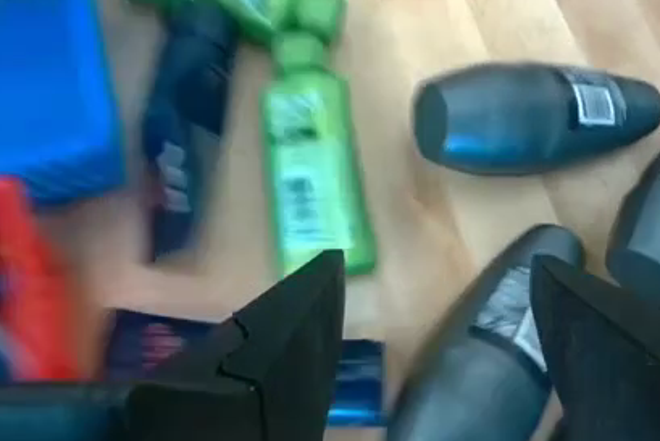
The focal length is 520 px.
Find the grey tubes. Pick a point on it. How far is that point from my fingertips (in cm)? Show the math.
Where the fingertips would meet: at (439, 274), depth: about 11.0 cm
Grey tubes: at (533, 121), depth: about 19.5 cm
Ahead = object depth - fingertip depth = 19.5 - 11.0 = 8.5 cm
Right of the fingertips: about 4.3 cm
Down from the fingertips: about -4.2 cm
Distance = sqrt(ahead^2 + right^2 + down^2) = sqrt(8.5^2 + 4.3^2 + (-4.2)^2) = 10.4 cm
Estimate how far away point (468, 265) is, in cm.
21.4
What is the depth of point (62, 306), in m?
0.176
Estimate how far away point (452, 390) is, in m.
0.163
